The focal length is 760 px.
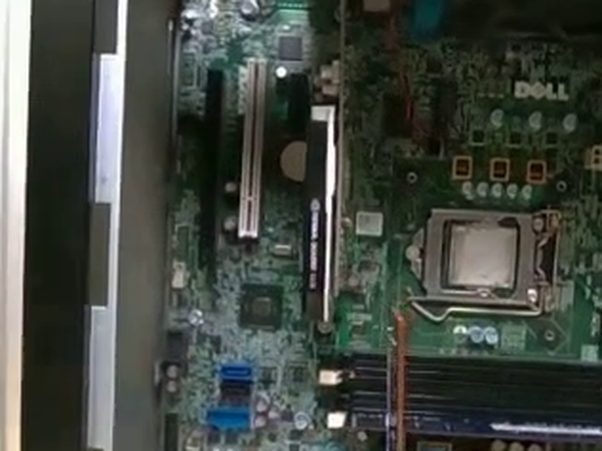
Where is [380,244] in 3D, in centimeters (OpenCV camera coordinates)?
(4.0, 1.0, 38.1)

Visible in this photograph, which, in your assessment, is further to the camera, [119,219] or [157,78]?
[157,78]

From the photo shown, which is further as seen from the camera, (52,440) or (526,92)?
(526,92)

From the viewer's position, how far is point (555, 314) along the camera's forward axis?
0.374m

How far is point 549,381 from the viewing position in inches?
14.48

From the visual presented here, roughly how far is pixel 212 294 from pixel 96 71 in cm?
17.2

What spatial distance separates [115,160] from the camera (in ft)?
0.776

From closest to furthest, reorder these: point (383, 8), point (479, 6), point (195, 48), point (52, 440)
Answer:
point (52, 440) < point (479, 6) < point (383, 8) < point (195, 48)

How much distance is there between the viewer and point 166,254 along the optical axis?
0.386 m

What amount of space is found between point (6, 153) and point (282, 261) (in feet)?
0.511

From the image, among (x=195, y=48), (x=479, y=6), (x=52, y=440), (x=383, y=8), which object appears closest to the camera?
(x=52, y=440)

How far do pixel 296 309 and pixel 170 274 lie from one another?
2.61 inches

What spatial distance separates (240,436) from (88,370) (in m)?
0.166

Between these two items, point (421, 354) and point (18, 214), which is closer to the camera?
point (421, 354)

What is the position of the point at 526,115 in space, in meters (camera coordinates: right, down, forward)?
(0.113, -0.054, 0.379)

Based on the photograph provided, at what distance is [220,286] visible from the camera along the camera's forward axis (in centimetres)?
38.6

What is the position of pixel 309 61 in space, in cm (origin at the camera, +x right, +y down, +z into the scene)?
(0.5, -8.0, 38.4)

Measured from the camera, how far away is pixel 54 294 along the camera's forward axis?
231mm

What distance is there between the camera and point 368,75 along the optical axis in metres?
0.384

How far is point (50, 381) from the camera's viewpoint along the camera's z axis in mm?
230

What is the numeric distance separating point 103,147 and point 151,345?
147mm

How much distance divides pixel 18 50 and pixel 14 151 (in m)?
0.051

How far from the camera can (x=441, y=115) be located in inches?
14.93
